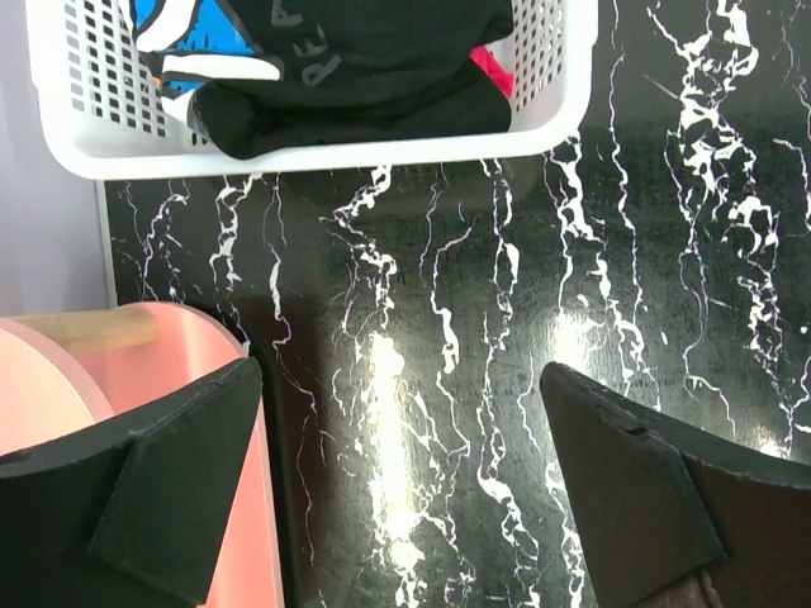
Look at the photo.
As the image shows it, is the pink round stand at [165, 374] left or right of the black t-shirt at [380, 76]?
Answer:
left
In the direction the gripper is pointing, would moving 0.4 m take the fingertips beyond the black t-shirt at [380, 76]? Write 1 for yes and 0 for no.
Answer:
1
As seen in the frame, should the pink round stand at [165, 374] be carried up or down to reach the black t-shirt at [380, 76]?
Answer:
up
